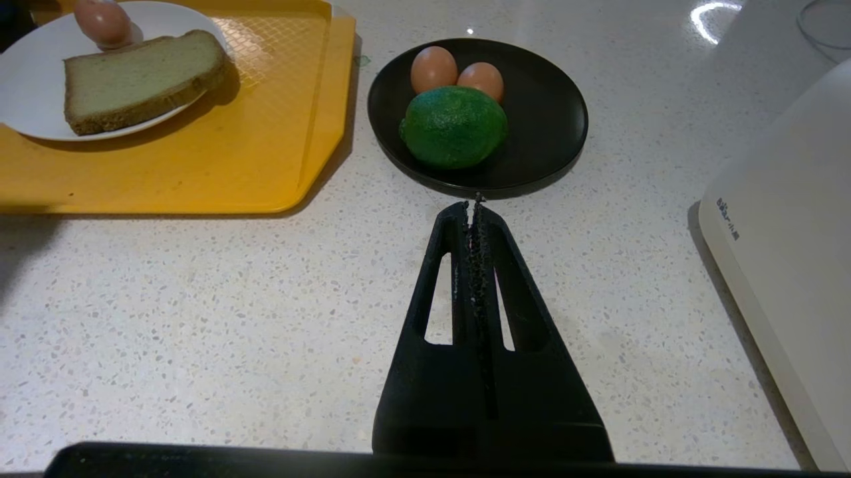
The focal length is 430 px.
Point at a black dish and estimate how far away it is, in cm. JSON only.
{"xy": [552, 113], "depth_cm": 40.1}
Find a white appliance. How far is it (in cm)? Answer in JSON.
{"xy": [784, 232], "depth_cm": 26.1}
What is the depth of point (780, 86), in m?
0.46
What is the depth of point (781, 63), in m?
0.48
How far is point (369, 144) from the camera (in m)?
0.38
